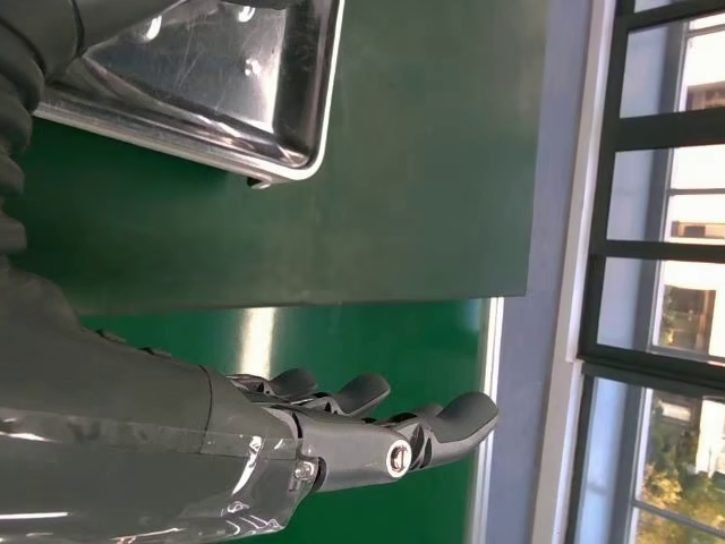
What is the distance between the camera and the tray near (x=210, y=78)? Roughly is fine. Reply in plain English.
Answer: I'd say 0.2 metres.
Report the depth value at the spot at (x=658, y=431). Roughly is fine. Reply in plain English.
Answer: It's roughly 2.7 metres from the lens.
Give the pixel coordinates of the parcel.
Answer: I can't see the parcel here.
